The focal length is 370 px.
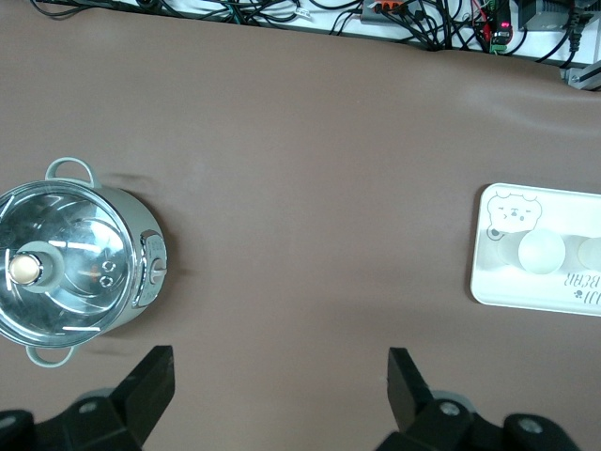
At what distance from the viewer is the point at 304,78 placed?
652mm

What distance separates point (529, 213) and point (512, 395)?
33.6 centimetres

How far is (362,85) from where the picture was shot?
0.65 metres

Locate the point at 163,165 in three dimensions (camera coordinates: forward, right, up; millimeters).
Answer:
(649, -250, 114)

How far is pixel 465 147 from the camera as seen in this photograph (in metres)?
0.66

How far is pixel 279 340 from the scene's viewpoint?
0.66 metres

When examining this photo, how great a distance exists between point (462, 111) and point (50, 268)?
0.70 meters

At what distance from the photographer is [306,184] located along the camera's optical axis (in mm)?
655

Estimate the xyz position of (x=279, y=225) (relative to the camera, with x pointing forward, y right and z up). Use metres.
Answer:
(0.655, -0.043, 0.006)

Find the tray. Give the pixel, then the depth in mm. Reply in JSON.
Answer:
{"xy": [498, 282], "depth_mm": 660}

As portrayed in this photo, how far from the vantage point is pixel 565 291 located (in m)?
0.67

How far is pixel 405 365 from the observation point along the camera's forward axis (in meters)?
0.13

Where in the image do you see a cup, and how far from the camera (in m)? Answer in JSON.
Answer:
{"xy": [542, 251], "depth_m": 0.605}

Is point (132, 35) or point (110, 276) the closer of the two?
point (110, 276)

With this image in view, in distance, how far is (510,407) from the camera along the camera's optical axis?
0.67 metres

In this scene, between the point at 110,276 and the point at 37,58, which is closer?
the point at 110,276

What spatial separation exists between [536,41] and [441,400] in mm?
784

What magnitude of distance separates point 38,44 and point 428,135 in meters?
0.71

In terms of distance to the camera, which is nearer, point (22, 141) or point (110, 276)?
point (110, 276)
